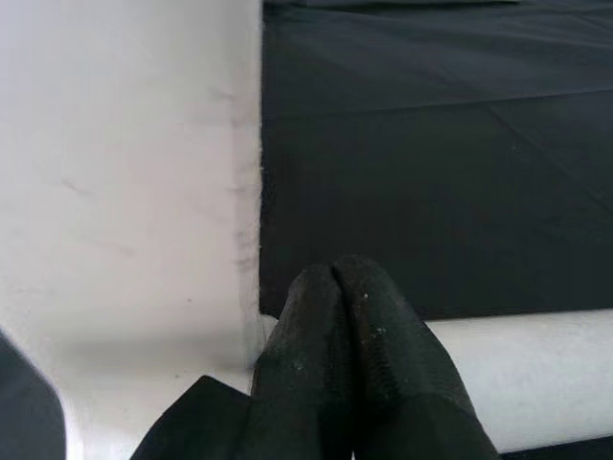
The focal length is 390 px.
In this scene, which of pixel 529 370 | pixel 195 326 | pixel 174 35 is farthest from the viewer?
pixel 529 370

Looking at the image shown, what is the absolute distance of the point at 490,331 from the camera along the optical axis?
11.4cm

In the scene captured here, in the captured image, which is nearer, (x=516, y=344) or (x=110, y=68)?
(x=110, y=68)

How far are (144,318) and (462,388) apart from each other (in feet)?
0.184

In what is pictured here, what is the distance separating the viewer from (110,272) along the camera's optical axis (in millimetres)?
66

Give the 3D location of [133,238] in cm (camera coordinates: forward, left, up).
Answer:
(6.1, 2.7, -0.1)

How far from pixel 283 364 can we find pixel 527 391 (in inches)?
3.28

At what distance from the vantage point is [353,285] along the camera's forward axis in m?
0.079

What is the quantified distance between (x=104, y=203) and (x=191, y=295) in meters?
0.020

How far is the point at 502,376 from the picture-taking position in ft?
0.359

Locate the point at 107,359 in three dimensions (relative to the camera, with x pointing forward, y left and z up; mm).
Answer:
(83, 43, -28)

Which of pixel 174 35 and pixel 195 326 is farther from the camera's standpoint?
pixel 195 326

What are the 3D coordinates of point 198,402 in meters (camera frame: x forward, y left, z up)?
(0.063, 0.018, -0.028)

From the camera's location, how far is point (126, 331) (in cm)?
7.6

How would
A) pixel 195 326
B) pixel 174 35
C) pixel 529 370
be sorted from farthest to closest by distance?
pixel 529 370 > pixel 195 326 > pixel 174 35

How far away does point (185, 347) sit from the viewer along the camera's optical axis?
0.246 feet

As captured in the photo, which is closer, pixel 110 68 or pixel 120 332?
pixel 110 68

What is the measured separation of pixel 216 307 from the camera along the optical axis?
6.6cm

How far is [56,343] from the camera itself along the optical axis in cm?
7.7

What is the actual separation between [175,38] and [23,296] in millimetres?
50

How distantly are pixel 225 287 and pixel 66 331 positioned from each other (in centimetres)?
3.9

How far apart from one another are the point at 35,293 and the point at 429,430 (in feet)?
0.222

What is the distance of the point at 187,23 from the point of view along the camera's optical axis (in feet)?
0.159
